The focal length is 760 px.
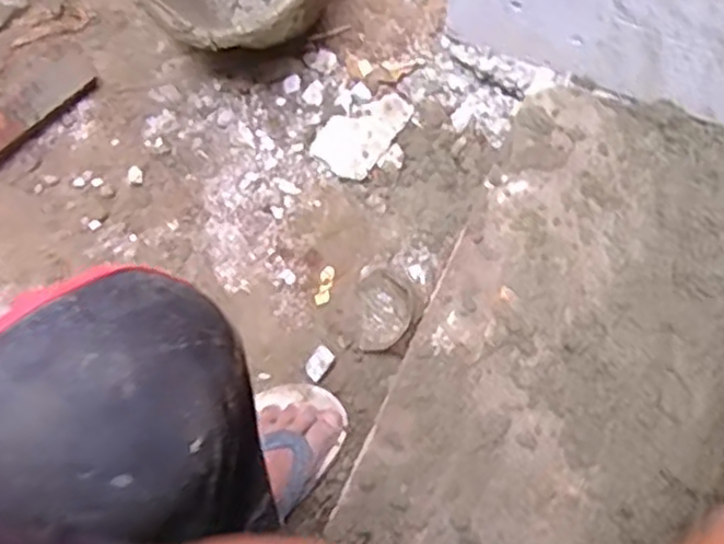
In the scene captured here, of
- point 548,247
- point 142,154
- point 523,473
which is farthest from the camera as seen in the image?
point 142,154

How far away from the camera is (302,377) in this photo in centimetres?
80.6

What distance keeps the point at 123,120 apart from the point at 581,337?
585 millimetres

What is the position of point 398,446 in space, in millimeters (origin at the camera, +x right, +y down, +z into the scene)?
(34, 162, 731)

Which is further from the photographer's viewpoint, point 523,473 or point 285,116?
point 285,116

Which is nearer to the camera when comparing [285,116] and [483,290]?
[483,290]

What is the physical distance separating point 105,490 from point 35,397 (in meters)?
0.046

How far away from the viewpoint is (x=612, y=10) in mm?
773

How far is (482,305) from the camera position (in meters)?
0.780

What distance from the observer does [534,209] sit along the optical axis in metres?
0.814

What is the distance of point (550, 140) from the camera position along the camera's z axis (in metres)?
0.836

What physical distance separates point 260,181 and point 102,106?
22.4 centimetres

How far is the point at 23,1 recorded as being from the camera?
0.955 m

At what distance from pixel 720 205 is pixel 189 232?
561 millimetres

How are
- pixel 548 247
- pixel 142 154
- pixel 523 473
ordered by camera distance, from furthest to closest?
pixel 142 154
pixel 548 247
pixel 523 473

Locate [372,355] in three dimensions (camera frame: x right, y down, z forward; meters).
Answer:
(0.010, 0.086, 0.804)

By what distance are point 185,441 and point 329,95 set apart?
2.173 feet

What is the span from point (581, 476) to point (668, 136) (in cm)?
38.3

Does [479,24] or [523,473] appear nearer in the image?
[523,473]

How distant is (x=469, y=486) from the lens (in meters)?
0.722

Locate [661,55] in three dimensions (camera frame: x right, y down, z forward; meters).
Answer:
(0.316, -0.229, 0.801)

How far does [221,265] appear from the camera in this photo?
84.8 centimetres

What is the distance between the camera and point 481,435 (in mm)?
736
